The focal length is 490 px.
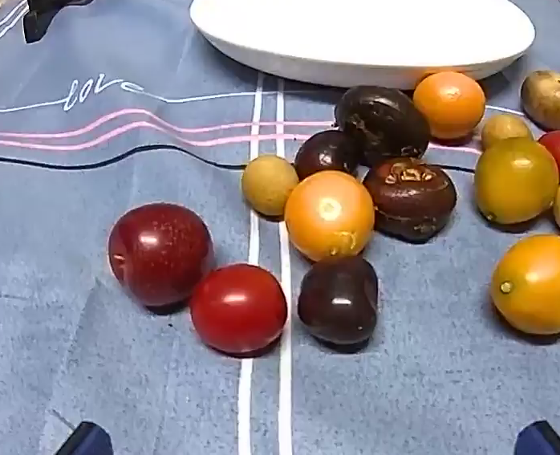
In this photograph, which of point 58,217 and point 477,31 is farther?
point 477,31

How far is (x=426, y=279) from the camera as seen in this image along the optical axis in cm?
19.1

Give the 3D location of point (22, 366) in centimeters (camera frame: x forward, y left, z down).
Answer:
(16.4, 9.9, 5.0)

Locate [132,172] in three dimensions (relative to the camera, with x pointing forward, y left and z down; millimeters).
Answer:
(243, 75, -29)

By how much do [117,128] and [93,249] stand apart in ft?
0.287

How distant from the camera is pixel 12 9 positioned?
48.5 centimetres

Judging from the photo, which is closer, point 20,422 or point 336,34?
point 20,422

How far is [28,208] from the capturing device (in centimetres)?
23.1

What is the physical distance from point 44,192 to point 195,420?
0.158 meters

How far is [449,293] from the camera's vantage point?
7.29 inches

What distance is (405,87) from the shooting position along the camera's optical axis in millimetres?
272

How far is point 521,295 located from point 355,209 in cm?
6.9

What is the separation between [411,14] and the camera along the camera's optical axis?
38.8cm

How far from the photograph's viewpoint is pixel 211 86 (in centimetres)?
31.6

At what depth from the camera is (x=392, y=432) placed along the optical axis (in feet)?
0.467

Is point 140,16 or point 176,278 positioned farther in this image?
point 140,16

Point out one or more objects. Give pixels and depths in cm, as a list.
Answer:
- red tomato (240, 309): 15.8 cm
- red plum (161, 254): 16.9 cm
- dark plum (338, 301): 16.0 cm
- white plate (232, 16): 37.4 cm
